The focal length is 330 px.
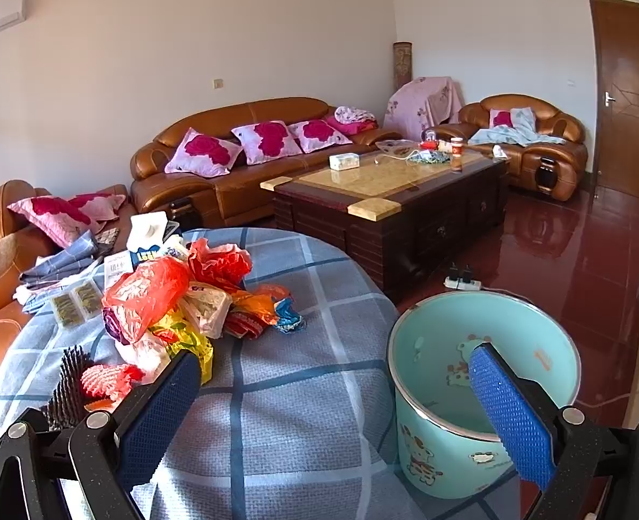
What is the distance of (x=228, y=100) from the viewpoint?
2.777m

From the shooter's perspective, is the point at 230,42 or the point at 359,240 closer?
the point at 359,240

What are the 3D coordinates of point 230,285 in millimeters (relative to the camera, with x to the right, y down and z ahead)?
(-94, 27, 342)

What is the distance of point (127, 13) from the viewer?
6.230 ft

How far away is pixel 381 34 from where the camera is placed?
141.62 inches

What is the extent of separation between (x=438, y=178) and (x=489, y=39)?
294.3 cm

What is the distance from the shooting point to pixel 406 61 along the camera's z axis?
380.2cm

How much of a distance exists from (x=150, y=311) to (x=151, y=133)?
9.120 feet

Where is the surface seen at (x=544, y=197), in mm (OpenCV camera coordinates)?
(1885, -525, 2279)

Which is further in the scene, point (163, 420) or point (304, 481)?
point (304, 481)

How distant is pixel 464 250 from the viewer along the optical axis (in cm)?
166.7

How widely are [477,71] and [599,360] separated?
3.560m

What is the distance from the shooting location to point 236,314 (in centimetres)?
36.4

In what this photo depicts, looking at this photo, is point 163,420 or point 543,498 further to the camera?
point 163,420

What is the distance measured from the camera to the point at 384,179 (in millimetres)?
1458

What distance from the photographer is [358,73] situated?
354.6cm

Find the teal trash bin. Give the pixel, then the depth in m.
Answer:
(449, 398), 0.461 m

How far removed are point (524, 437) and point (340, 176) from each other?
5.172 ft
